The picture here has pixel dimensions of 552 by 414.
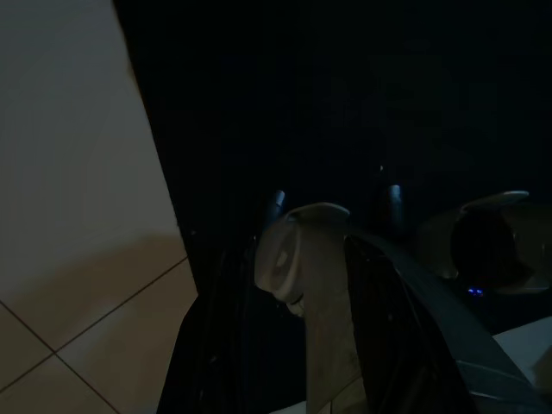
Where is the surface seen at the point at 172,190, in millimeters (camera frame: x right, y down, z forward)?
(-167, -26, 560)

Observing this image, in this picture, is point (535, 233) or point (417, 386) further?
point (535, 233)

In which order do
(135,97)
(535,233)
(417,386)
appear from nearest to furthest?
(417,386), (535,233), (135,97)

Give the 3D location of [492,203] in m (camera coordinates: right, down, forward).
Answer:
(0.204, -0.002, 0.328)

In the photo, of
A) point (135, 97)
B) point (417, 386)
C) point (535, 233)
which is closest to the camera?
point (417, 386)

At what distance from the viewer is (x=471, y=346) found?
0.301 ft

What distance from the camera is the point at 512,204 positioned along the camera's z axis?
0.306 meters

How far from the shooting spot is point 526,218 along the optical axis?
0.282 metres

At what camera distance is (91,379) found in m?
0.619

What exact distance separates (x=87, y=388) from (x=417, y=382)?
72.8 centimetres

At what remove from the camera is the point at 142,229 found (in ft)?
1.869

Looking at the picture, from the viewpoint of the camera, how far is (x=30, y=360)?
589 mm

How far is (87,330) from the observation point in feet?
1.978

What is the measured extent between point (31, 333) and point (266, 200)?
452 millimetres

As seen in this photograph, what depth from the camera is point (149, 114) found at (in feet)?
1.735

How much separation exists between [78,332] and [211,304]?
64.8cm

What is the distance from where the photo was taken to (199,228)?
58.2 cm

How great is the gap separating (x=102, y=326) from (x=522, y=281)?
618 millimetres

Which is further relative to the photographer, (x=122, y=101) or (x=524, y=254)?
(x=122, y=101)

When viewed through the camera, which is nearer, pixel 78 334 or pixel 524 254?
pixel 524 254

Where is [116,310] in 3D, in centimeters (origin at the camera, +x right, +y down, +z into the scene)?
(-27.8, 18.0, 59.9)

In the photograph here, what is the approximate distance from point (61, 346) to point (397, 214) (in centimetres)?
61.9

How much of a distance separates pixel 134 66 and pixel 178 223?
0.813 feet
